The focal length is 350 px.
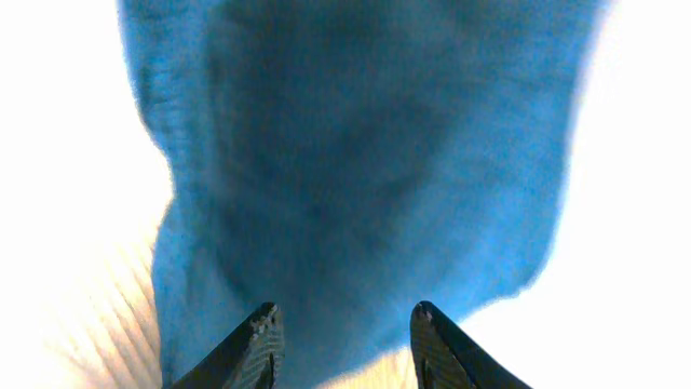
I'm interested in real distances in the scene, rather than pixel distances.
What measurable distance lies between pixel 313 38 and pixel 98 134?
0.100 meters

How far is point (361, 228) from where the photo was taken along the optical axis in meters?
0.210

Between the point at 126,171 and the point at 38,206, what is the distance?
1.34 inches

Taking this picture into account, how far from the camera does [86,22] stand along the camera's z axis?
12.1cm

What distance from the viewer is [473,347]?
6.6 cm

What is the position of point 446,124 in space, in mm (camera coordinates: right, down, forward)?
(60, -43, 213)

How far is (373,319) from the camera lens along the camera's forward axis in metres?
0.236

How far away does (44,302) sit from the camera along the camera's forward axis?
0.507ft

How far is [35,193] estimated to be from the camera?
135mm

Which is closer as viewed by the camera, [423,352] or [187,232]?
[423,352]

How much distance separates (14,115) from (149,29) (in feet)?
0.181

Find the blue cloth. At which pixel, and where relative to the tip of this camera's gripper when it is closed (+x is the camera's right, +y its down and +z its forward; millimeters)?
(356, 162), offset (6, -52, 103)

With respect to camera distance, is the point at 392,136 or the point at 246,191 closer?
the point at 246,191

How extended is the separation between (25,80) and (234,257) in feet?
0.377

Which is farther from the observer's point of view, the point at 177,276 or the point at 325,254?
the point at 325,254

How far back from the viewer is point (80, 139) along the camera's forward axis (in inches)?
5.32

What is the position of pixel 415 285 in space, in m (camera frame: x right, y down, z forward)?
(0.046, 0.063, 0.243)

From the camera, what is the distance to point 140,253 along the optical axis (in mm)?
168
